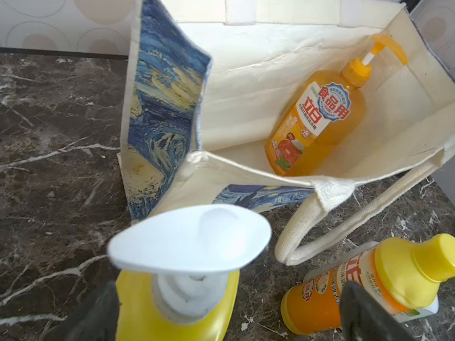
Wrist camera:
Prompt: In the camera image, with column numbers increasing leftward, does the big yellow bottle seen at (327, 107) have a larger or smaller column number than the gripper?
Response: smaller

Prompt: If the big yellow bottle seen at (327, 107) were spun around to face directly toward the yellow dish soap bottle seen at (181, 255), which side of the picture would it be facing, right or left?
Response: left

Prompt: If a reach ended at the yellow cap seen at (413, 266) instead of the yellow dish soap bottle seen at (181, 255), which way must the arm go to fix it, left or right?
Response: left

